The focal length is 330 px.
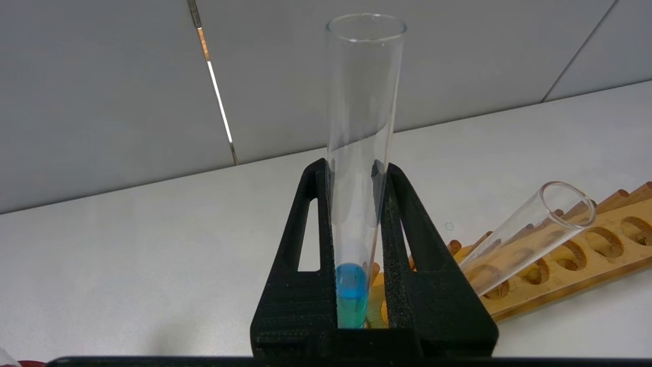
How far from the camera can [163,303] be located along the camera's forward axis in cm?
27.1

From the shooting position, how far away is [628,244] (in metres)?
0.21

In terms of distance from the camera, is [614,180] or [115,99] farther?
[614,180]

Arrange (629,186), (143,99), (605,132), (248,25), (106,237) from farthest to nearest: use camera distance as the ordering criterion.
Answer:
(605,132) → (629,186) → (106,237) → (143,99) → (248,25)

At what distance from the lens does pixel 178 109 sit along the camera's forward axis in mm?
284

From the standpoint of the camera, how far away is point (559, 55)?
371 mm

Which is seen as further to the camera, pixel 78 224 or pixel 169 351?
pixel 78 224

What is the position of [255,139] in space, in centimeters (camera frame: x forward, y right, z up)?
(33.9, -6.9, 4.3)

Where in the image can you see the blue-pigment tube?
(359, 153)

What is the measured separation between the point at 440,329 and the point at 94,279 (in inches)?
12.28

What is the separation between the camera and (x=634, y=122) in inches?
16.36

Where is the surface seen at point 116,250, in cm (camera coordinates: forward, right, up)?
(29.7, -18.8, -6.3)

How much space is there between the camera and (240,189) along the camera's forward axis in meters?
0.34

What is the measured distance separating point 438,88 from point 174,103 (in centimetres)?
26.7

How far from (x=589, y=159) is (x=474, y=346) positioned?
0.42 m

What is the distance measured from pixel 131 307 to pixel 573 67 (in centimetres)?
53.8

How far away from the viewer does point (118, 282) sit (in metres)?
0.28

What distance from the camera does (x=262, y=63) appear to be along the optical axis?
0.27 metres
